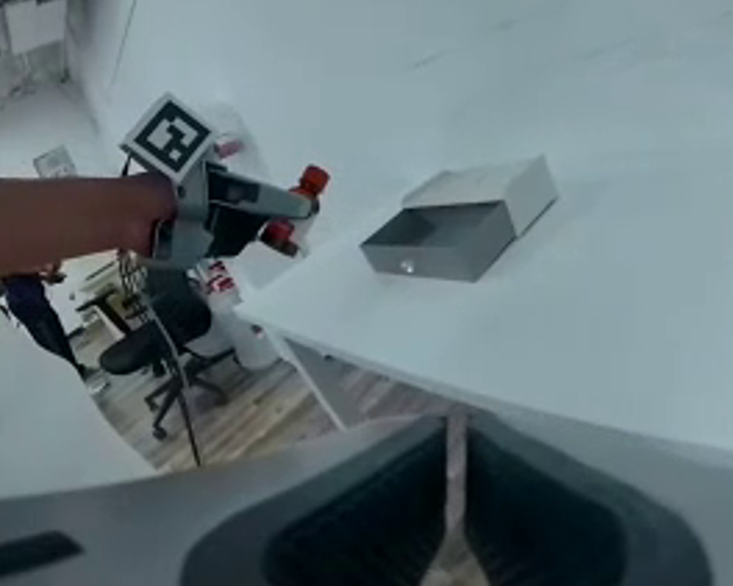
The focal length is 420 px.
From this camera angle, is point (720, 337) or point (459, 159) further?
point (459, 159)

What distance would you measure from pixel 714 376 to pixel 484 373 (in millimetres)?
190

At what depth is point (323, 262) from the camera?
2.868ft

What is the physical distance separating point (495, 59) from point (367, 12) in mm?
361

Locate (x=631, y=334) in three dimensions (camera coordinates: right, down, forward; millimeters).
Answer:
(220, 43, 312)

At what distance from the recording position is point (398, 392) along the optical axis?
5.109 feet

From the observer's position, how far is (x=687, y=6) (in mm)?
411

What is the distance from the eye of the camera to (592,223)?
495 mm

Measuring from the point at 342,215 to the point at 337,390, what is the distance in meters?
0.748

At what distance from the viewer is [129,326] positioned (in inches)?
88.65

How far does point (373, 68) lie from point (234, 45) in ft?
2.361

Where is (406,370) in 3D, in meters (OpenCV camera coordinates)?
(0.040, 0.080, 0.431)

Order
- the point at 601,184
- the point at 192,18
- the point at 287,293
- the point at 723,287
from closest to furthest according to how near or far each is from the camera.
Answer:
the point at 723,287
the point at 601,184
the point at 287,293
the point at 192,18

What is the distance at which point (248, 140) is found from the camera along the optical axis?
5.527 feet

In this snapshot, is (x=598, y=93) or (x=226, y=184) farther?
(x=598, y=93)

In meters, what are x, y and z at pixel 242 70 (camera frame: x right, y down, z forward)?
(-0.482, -0.789, 1.415)

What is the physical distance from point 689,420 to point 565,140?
65.0 cm

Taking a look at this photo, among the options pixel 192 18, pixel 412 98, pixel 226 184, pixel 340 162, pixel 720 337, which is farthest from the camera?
pixel 192 18

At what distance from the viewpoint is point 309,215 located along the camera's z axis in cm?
45.4

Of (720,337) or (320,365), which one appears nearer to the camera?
(720,337)

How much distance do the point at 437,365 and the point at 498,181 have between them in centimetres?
33.9

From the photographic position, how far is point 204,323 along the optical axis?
84.68 inches

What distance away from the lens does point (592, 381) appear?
0.969ft
